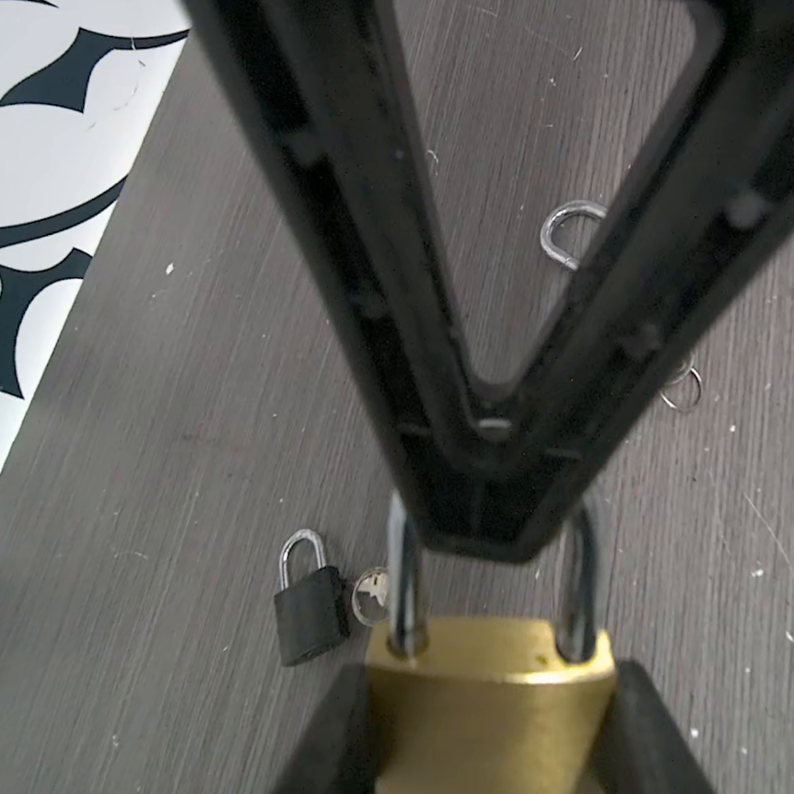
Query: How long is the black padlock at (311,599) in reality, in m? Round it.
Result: 0.06 m
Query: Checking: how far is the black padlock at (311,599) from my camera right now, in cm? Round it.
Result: 26 cm
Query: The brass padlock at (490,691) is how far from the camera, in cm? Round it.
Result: 9 cm
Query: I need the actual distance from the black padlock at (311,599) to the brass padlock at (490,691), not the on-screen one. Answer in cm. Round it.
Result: 20 cm
